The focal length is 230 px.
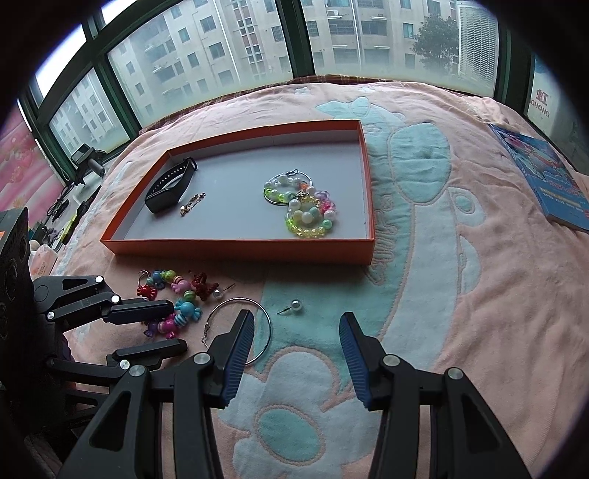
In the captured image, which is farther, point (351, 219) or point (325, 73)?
point (325, 73)

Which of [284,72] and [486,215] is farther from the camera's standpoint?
[284,72]

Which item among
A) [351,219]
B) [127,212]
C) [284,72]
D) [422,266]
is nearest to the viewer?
[422,266]

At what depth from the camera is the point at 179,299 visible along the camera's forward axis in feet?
0.497

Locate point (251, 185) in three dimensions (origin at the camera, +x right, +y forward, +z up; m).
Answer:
(-0.047, 0.233, 0.075)

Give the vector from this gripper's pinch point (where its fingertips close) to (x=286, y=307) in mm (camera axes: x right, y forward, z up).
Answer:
(-7, 19, 2)

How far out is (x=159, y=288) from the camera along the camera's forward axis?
0.582 feet

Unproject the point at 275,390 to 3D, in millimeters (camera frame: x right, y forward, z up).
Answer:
(-12, 118, -81)

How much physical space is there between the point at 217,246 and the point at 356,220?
0.363ft

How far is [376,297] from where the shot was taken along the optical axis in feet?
0.462

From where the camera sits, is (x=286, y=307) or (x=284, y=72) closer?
(x=286, y=307)

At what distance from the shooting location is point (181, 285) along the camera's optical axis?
16.0 cm

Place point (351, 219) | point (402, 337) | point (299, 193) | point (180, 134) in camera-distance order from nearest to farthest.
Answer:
point (402, 337), point (351, 219), point (299, 193), point (180, 134)

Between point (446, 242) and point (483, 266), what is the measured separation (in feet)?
0.125

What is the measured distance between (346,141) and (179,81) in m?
0.594

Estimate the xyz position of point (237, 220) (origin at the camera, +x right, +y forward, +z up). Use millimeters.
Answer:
(-54, 205, 32)

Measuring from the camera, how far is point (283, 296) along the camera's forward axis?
0.153 m

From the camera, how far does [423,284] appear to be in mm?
138

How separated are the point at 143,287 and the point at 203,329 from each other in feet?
0.264

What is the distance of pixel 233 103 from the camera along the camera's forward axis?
45.3 cm

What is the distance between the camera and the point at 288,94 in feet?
1.365

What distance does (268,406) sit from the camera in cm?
11.2

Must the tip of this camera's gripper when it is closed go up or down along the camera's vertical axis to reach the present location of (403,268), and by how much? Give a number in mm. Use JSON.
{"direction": "up", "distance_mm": 27}

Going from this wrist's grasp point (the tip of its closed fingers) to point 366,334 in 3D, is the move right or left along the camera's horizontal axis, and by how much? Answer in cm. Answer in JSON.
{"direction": "right", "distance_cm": 4.2}

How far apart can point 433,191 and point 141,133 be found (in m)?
0.813

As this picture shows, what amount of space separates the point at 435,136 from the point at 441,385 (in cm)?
31.6

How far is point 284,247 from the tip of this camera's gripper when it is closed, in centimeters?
4.6
